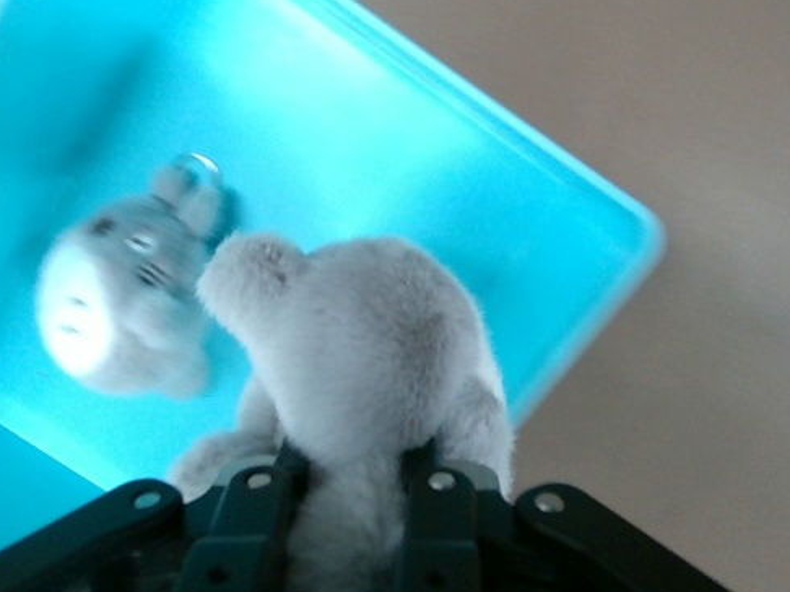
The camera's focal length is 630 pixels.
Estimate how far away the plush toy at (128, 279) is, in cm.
29.1
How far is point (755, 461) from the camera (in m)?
0.348
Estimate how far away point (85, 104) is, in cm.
30.6
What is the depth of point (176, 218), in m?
0.302
